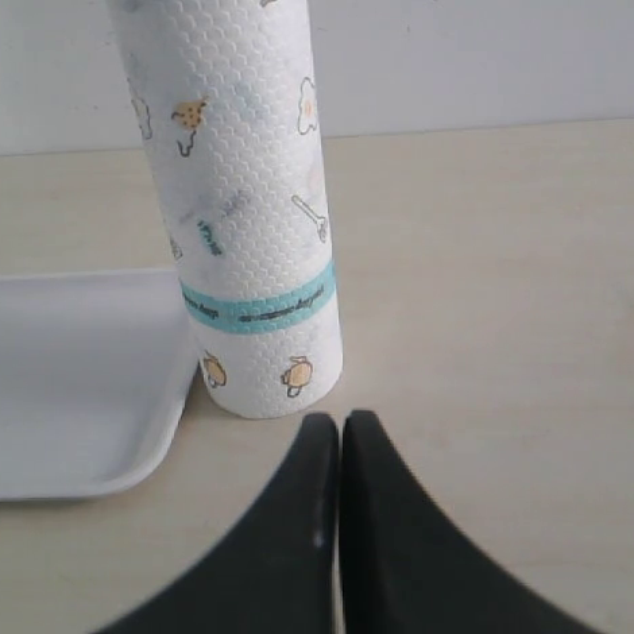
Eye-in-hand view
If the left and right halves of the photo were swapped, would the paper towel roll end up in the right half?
yes

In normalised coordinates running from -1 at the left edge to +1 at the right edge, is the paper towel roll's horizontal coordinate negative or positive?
negative

